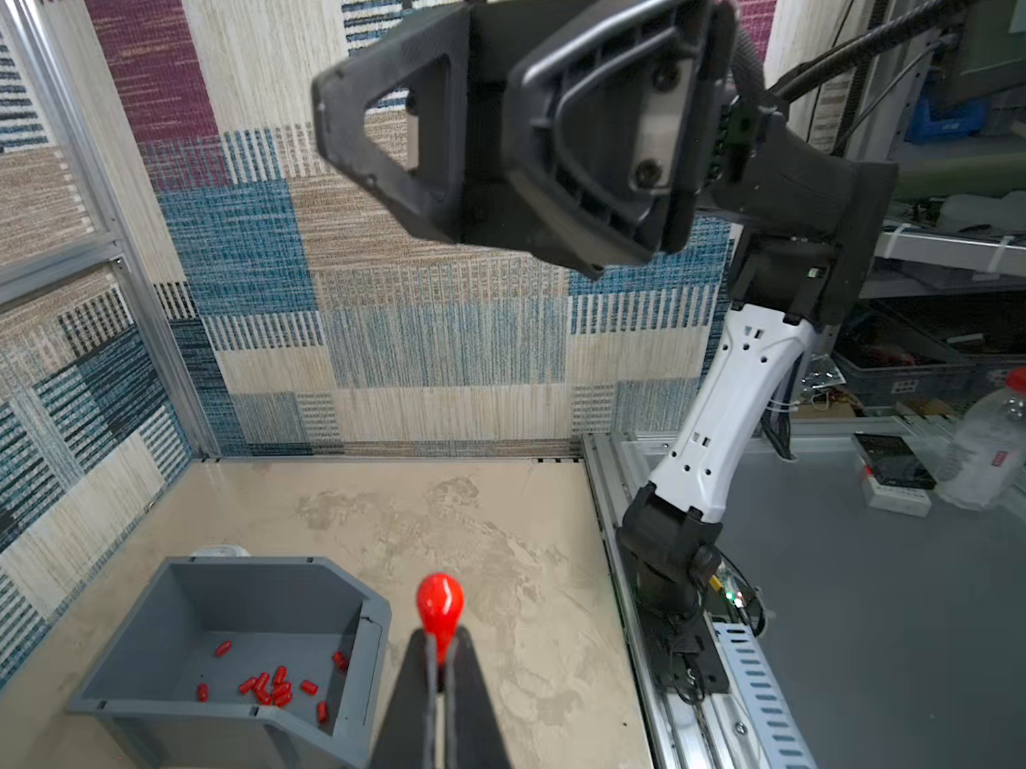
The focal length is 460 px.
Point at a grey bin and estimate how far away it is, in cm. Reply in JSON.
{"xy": [295, 611], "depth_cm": 52.9}
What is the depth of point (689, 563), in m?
0.447
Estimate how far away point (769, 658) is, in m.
0.473
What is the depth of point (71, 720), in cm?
49.4
